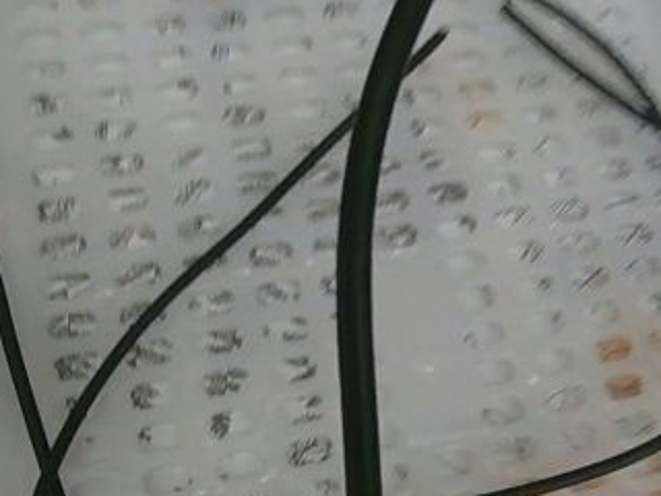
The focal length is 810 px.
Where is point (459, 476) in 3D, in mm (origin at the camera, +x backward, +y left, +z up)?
(-182, -30, -52)

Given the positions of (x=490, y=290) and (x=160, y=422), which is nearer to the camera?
(x=160, y=422)

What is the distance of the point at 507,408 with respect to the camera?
189 millimetres

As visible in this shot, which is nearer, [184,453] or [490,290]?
[184,453]

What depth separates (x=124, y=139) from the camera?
0.201 metres

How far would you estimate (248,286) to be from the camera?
192 millimetres

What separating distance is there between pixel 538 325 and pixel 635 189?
49 mm

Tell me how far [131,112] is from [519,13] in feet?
0.363

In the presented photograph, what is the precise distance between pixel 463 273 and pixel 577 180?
0.139ft

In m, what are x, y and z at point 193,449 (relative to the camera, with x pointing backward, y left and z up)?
(-0.177, 0.030, -0.045)

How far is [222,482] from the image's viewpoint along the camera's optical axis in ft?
0.576

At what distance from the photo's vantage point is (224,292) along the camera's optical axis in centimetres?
19.0

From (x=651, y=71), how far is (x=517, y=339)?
3.59 inches

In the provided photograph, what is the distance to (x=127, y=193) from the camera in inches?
7.72

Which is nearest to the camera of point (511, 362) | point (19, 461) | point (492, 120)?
point (19, 461)

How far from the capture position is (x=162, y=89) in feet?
0.677

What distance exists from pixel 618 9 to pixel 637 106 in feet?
0.106

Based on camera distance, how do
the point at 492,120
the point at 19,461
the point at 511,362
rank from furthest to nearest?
1. the point at 492,120
2. the point at 511,362
3. the point at 19,461

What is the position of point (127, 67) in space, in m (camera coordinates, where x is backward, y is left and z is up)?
(-0.207, 0.051, 0.046)

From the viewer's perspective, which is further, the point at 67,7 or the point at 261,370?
the point at 67,7

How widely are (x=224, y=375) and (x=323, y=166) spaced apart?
5.8cm

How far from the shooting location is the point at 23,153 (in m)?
0.196

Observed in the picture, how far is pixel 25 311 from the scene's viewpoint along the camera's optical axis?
7.20 inches
